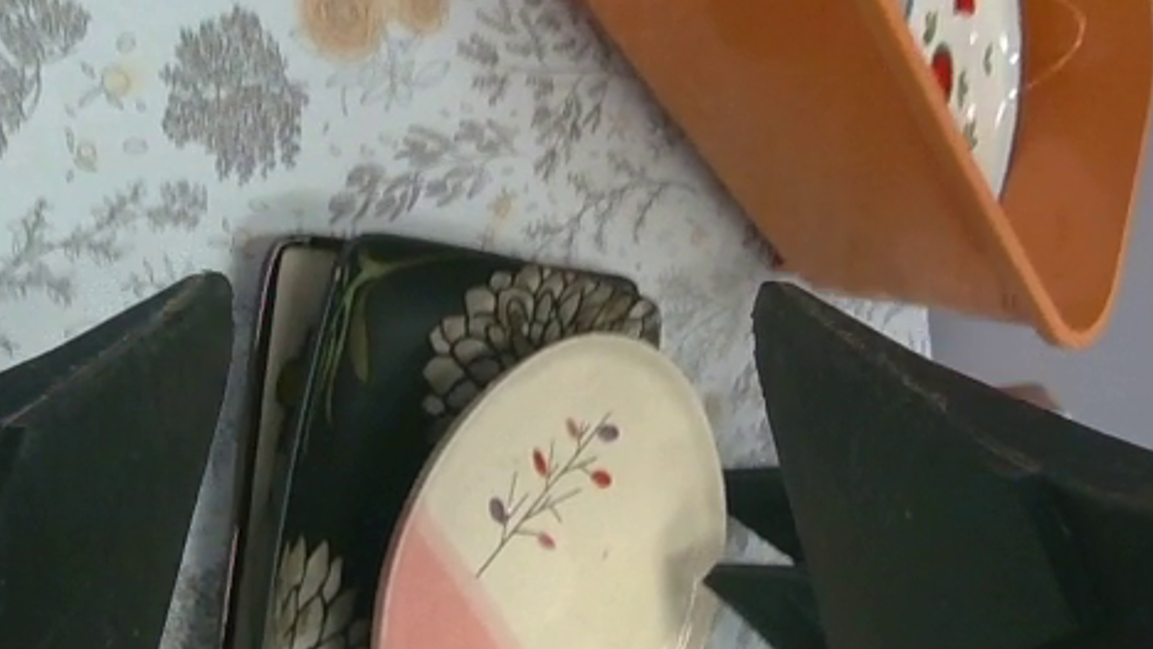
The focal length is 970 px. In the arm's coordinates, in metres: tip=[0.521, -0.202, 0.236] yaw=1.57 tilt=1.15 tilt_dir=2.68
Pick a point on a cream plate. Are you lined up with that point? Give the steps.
Cream plate: pixel (544, 610)
Going straight down, the gripper lands at: (14, 274)
Gap right in the picture ≈ 0.196 m
Gap up in the picture ≈ -0.139 m
Picture right, in the arm's axes = (cos(yaw), sin(yaw)) = (cos(1.57), sin(1.57)) = (0.001, 1.000)
Picture up, in the arm's axes = (-sin(yaw), cos(yaw)) = (-1.000, 0.001)
Move = gap right × picture right + gap up × picture up = 0.196 × (0.001, 1.000) + (-0.139) × (-1.000, 0.001) = (0.139, 0.196) m
Target = tip + move = (0.521, -0.202) + (0.139, 0.196) = (0.660, -0.006) m
Length of the move = √(0.139² + 0.196²) = 0.240 m
Lined up (within 0.02 m)? 0.240 ≥ 0.02, so no
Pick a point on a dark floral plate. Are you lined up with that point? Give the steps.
Dark floral plate: pixel (423, 326)
Going straight down, the gripper lands at: (14, 274)
Gap right in the picture ≈ 0.147 m
Gap up in the picture ≈ -0.022 m
Picture right, in the arm's axes = (cos(yaw), sin(yaw)) = (cos(1.57), sin(1.57)) = (0.001, 1.000)
Picture up, in the arm's axes = (-sin(yaw), cos(yaw)) = (-1.000, 0.001)
Move = gap right × picture right + gap up × picture up = 0.147 × (0.001, 1.000) + (-0.022) × (-1.000, 0.001) = (0.022, 0.147) m
Target = tip + move = (0.521, -0.202) + (0.022, 0.147) = (0.543, -0.055) m
Length of the move = √(0.022² + 0.147²) = 0.149 m
Lined up (within 0.02 m)? 0.149 ≥ 0.02, so no
